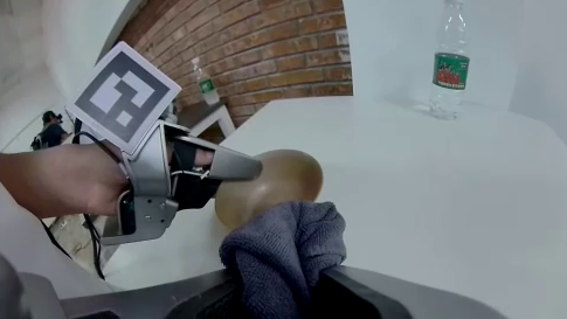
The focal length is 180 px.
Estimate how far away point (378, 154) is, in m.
0.239
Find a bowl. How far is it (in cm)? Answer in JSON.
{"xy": [278, 182], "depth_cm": 21.7}
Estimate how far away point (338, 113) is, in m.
0.360
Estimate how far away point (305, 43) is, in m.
0.516
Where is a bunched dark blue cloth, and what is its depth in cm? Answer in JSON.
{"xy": [284, 262], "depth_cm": 8.5}
